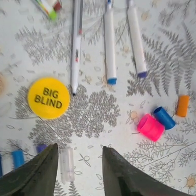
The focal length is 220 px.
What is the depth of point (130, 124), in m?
0.29
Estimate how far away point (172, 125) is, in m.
0.30
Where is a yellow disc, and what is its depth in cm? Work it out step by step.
Location: (48, 97)
Edge pixels: (27, 98), (69, 98)
Size in pixels = 69 - 27 = 42 px
Real size ≈ 4.9 cm
Depth = focal length · real size / size in pixels = 220 · 4.9 / 42 = 25.7 cm
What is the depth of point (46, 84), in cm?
25.9
